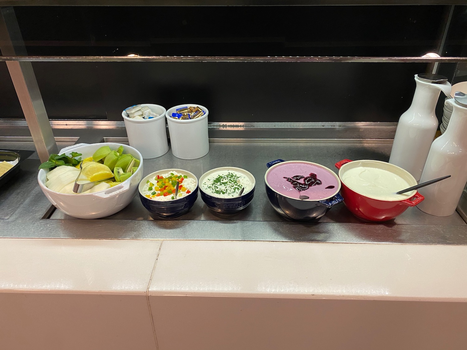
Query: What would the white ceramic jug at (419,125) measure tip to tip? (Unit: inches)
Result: 10.2 in.
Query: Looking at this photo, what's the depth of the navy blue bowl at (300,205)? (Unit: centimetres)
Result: 113.7 cm.
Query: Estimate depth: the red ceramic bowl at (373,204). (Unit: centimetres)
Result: 114.5 cm.
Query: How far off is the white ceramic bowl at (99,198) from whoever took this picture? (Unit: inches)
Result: 44.8 in.
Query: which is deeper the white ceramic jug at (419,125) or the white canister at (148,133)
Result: The white canister.
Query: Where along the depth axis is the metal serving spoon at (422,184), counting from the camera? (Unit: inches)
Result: 45.1 in.
